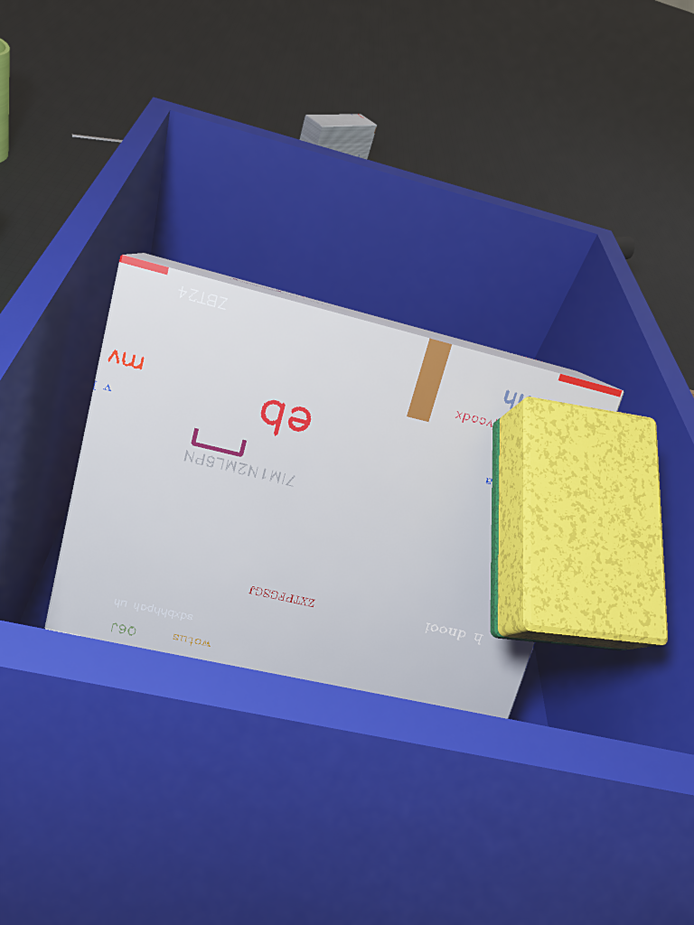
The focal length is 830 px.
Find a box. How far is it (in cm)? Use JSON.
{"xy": [295, 489], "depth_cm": 34.5}
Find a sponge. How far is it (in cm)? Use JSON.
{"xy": [576, 527], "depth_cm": 30.5}
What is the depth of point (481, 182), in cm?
104.9
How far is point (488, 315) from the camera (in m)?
0.569
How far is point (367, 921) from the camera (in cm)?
28.5
